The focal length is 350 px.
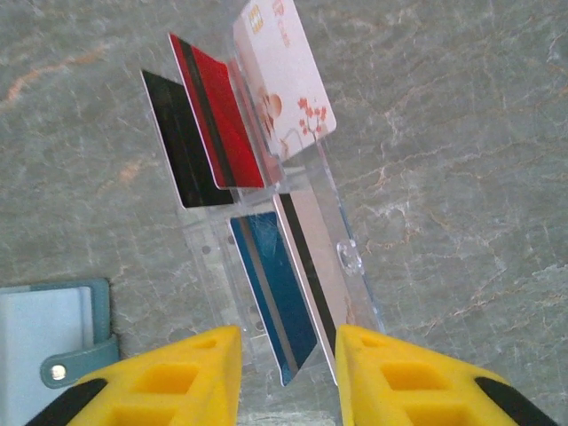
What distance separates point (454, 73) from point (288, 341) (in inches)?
9.47

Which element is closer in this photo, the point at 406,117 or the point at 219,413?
the point at 219,413

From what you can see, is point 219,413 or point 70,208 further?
point 70,208

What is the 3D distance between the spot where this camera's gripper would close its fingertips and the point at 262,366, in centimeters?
18.3

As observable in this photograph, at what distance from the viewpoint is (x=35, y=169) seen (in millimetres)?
267

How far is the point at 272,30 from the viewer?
17.3 centimetres

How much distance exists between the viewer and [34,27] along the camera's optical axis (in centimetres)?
27.5

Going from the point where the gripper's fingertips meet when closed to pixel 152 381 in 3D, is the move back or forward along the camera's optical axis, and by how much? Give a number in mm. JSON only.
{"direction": "back", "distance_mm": 23}

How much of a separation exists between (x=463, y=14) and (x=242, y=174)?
0.229m

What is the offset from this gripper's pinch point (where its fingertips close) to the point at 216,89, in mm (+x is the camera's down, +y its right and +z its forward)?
(-106, -42, 110)

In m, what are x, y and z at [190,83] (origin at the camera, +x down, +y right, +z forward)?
(-0.065, -0.050, 0.178)

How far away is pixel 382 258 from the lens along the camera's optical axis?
263mm

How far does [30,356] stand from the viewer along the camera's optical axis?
0.833 feet

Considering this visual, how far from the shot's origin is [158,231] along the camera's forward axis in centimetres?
26.4

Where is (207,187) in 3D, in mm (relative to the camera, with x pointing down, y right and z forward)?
(-14, -51, 223)

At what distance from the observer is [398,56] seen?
27.5 centimetres

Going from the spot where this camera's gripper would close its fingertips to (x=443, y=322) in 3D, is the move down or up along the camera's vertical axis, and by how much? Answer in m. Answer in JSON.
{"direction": "down", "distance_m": 0.050}

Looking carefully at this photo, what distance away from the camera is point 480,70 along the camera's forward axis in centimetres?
27.5

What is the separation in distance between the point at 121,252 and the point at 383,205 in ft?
0.668

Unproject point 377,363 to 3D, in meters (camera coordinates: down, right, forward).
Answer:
(0.031, 0.018, 0.069)

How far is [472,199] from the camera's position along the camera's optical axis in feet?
0.876

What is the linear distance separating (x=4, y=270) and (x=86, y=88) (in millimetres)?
153

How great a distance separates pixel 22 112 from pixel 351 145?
25.9 cm

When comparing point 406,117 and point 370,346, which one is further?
point 406,117

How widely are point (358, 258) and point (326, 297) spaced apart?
0.330 feet
